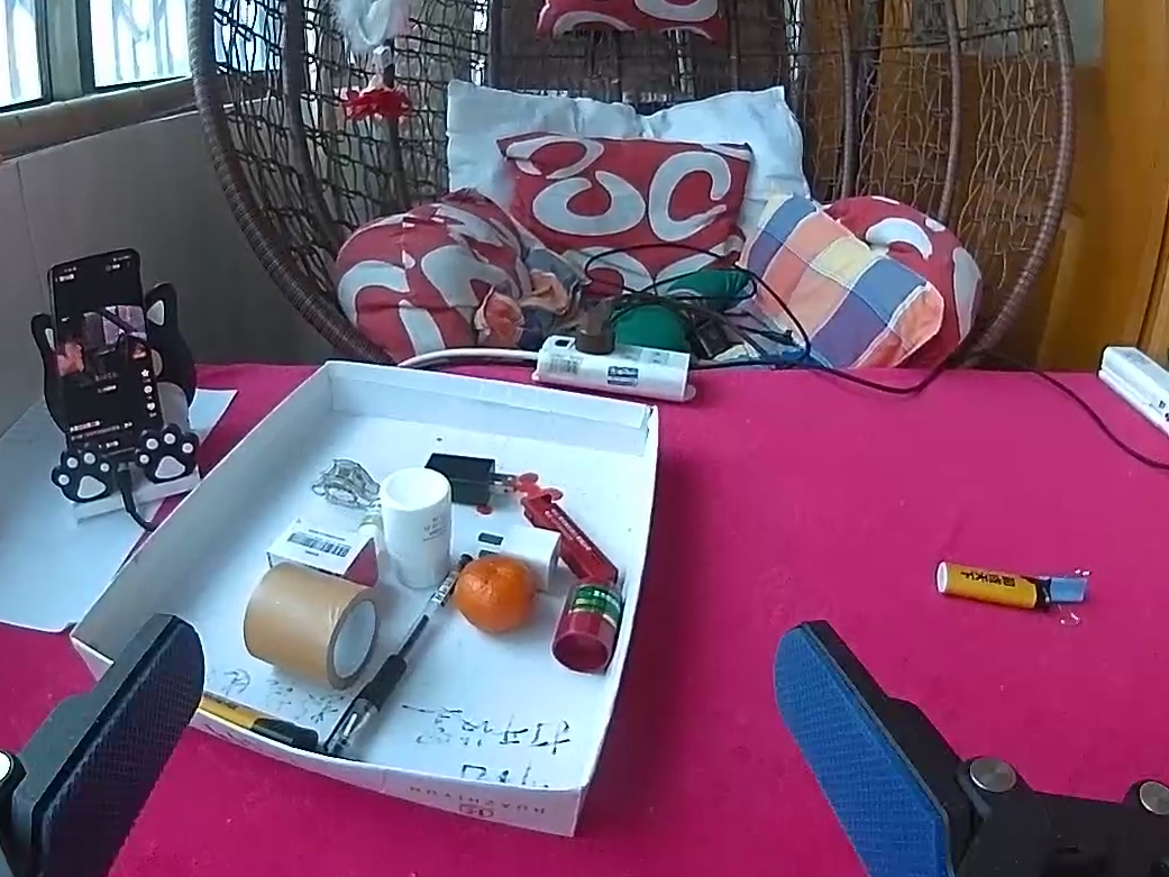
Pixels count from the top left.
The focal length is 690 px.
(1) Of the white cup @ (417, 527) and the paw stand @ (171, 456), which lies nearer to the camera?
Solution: The white cup is in front.
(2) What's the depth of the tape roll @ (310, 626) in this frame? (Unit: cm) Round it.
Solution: Looks like 29 cm.
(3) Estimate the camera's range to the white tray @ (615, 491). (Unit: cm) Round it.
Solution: Roughly 44 cm from the viewpoint.
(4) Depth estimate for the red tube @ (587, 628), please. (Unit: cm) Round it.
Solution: Estimated at 31 cm.
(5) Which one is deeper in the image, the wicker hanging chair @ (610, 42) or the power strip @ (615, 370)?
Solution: The wicker hanging chair.
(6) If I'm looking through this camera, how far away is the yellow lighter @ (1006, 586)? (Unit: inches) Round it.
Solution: Looks like 13 in.
